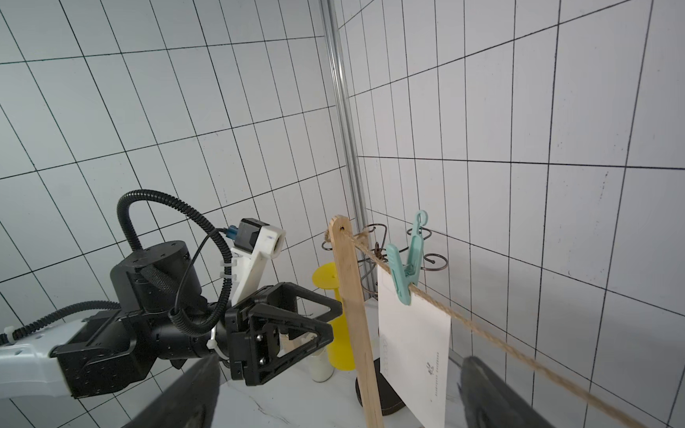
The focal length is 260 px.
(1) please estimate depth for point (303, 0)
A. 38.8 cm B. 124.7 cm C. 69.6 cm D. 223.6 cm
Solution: C
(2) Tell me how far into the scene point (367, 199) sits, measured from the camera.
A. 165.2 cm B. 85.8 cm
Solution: B
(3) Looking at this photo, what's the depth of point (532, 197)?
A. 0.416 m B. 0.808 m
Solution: A
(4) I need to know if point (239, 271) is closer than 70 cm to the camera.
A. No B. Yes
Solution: B
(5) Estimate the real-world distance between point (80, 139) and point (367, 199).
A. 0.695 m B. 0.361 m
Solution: A
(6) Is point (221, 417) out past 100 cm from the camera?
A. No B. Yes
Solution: A
